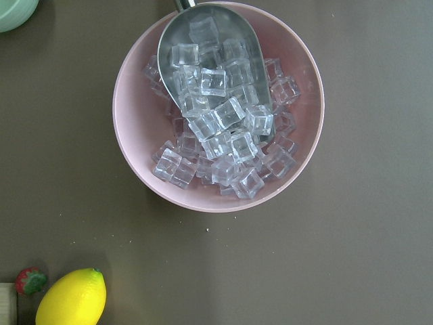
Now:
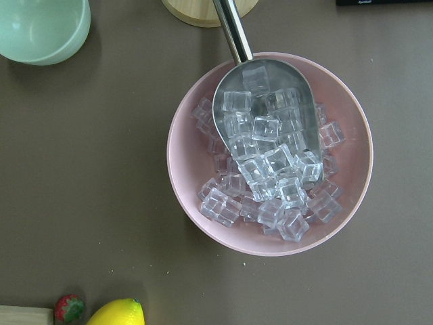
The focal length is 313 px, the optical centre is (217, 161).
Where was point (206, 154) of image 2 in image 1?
[163, 118]
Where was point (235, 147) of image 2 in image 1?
[184, 104]
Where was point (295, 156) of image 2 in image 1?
[246, 109]
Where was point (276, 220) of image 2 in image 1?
[229, 177]
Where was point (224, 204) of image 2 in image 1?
[177, 165]
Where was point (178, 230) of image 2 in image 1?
[140, 198]
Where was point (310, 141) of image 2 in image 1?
[263, 95]
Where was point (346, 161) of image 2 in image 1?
[302, 116]
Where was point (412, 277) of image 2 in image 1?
[377, 236]
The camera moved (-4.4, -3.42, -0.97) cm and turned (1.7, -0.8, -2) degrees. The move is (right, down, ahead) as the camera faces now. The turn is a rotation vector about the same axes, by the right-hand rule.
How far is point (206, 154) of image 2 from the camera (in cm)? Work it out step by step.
Match in image 1: (163, 118)
Lens distortion: small
With the camera's turn undone = (163, 118) rotated by (-1.7, 0.8, 2) degrees = (169, 126)
Shift in x = 169 - 206 = -37 px
Pixels from centre = 169 - 217 = -48 px
Depth = (focal length · move right - pixels from centre · move ahead) / shift = (313 · (-4.4) - (-48) · (-0.97)) / (-37) = (-1377.2 - 46.56) / (-37) = -1423.76 / (-37) = 38.5 cm
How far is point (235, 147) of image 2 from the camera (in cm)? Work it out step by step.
Match in image 1: (184, 104)
Lens distortion: small
With the camera's turn undone = (184, 104) rotated by (-1.7, 0.8, 2) degrees = (190, 113)
Shift in x = 190 - 235 = -45 px
Pixels from centre = 190 - 217 = -27 px
Depth = (focal length · move right - pixels from centre · move ahead) / shift = (313 · (-4.4) - (-27) · (-0.97)) / (-45) = (-1377.2 - 26.19) / (-45) = -1403.39 / (-45) = 31.2 cm
